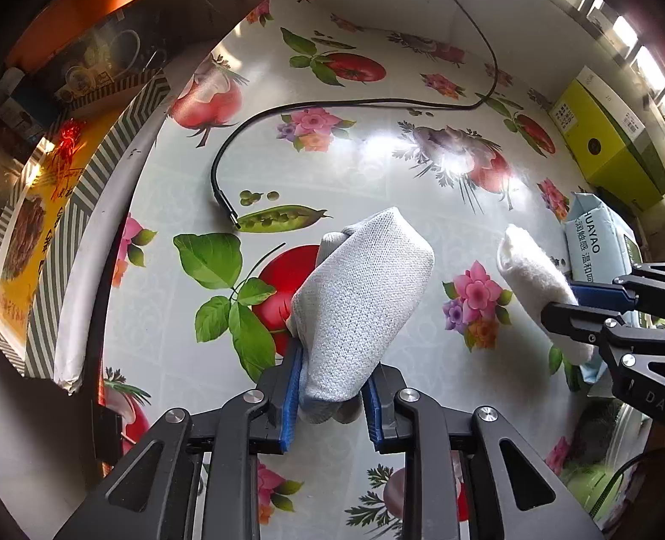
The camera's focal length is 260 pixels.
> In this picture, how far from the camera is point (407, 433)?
65 mm
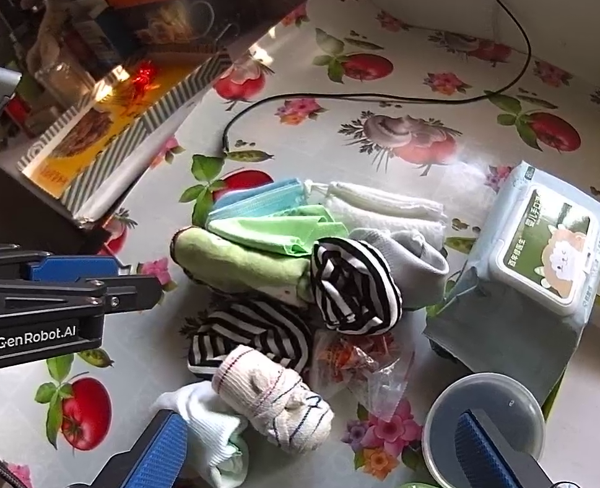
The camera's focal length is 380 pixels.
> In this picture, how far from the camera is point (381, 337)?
240 mm
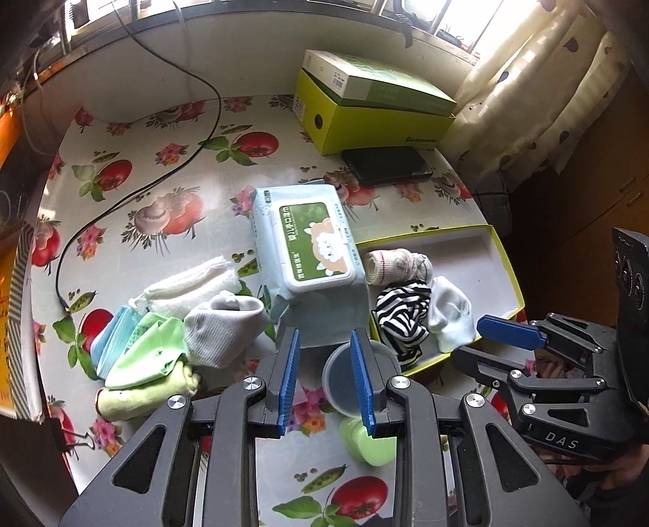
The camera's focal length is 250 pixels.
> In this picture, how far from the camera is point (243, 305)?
208 mm
